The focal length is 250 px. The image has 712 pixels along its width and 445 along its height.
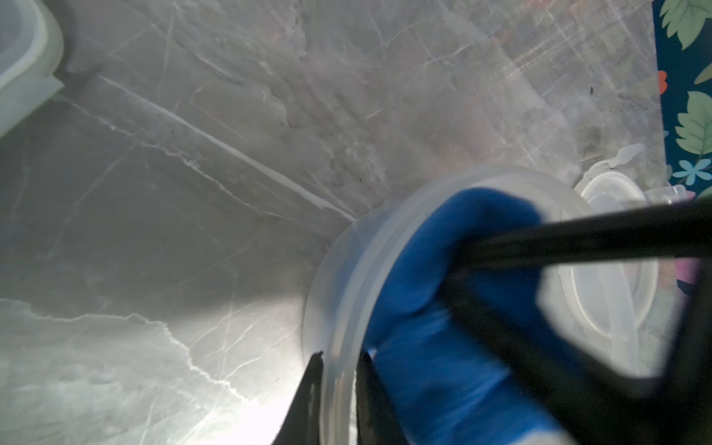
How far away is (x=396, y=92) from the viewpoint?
17.2cm

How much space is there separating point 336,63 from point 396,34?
5.4 centimetres

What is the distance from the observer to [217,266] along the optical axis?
0.130 m

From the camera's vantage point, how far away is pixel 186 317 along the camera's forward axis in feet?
0.408

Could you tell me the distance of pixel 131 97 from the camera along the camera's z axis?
120mm

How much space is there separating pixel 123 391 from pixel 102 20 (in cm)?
16.3

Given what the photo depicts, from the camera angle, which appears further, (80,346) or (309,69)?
(309,69)

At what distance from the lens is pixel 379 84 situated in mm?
168

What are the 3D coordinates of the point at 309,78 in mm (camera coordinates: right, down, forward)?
(-21, -83, 151)

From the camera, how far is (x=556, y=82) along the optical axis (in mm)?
237

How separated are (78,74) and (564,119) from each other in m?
0.358

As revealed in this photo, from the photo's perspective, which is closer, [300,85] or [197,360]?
[197,360]

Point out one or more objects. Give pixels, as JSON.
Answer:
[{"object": "blue cloth", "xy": [423, 292]}, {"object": "round lid", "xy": [612, 276]}]

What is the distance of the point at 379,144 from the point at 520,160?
0.138 m

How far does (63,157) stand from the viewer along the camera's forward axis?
0.110m

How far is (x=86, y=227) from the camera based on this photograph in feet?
0.368

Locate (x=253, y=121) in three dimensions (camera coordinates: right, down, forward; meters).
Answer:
(-0.051, -0.054, 0.139)

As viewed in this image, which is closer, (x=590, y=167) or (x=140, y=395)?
(x=140, y=395)
